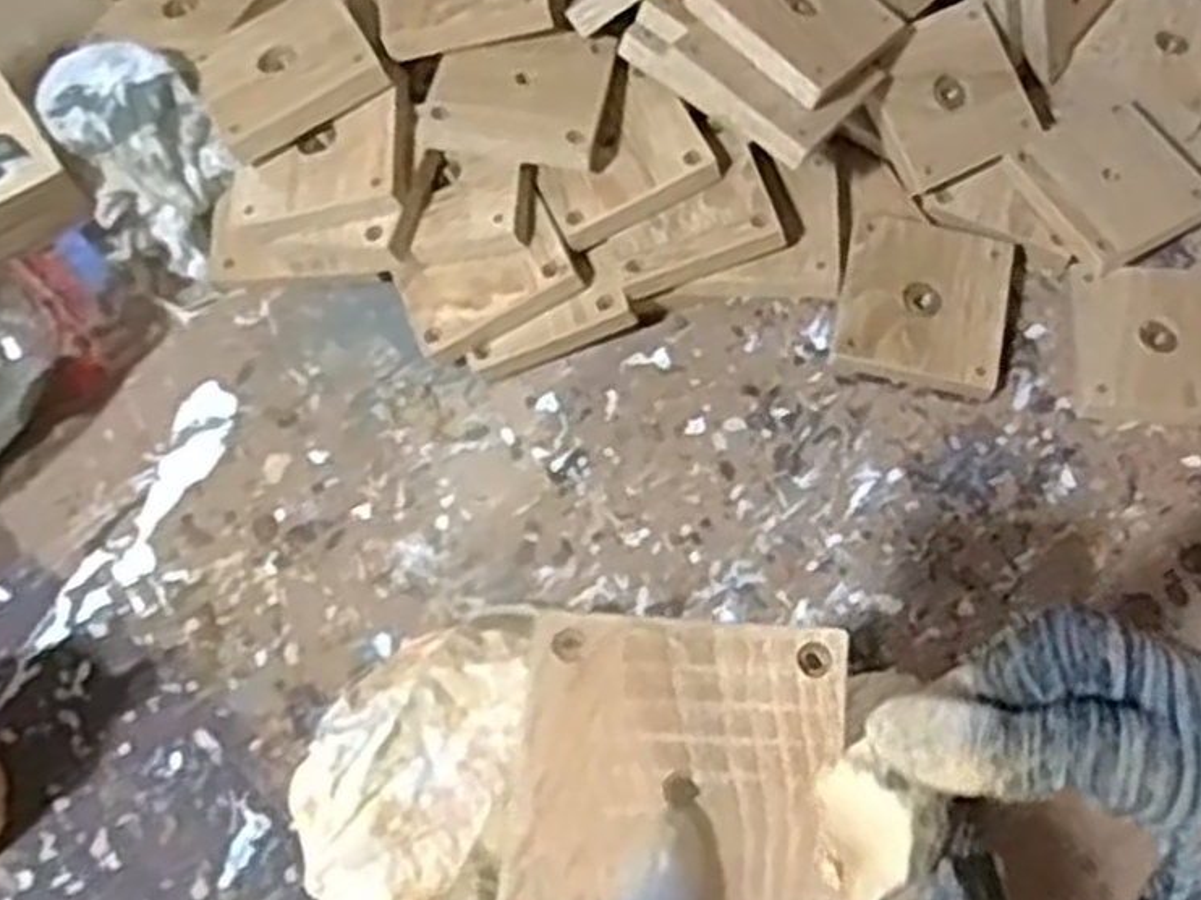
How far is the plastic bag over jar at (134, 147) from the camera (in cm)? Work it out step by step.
Endpoints: (73, 49), (206, 279)
True size ~ 13.2 cm
Size in the image = sqrt((206 - 73)**2 + (279 - 49)**2) = 266 px
Focal length ~ 1280 px
Distance = focal length * true size / size in the image = 1280 * 13.2 / 266 = 63.5 cm
